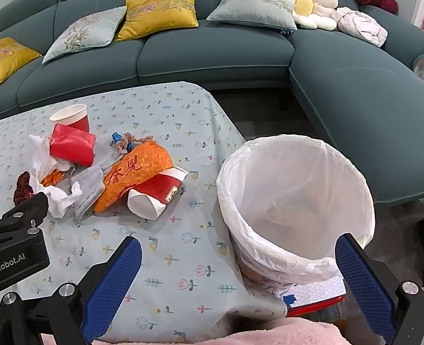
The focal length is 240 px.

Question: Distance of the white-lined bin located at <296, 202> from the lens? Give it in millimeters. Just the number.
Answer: 513

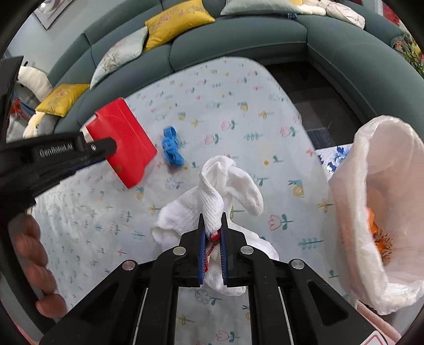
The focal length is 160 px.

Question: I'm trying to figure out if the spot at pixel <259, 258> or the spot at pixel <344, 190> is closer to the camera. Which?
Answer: spot at pixel <259, 258>

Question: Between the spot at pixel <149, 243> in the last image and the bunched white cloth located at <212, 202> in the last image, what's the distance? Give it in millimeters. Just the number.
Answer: 119

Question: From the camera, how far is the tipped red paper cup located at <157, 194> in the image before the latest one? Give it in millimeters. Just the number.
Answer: 337

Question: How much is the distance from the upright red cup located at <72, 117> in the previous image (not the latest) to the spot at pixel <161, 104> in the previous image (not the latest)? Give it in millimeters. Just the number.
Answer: 216

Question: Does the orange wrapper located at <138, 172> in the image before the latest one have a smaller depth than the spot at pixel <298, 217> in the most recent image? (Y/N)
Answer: N

